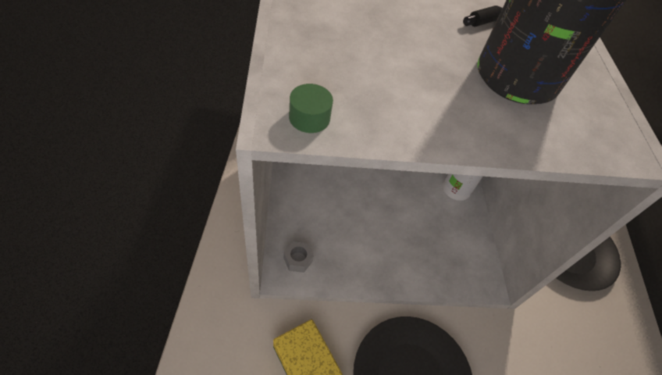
In this image, the depth of point [151, 73] is roughly two hundred fourteen centimetres.
In this image, the depth of the nut @ [300, 249] is roughly sixty-six centimetres.
In this image, the depth of point [94, 312] is roughly one hundred forty-seven centimetres.
In this image, the depth of the plug @ [482, 16] is roughly forty-nine centimetres.
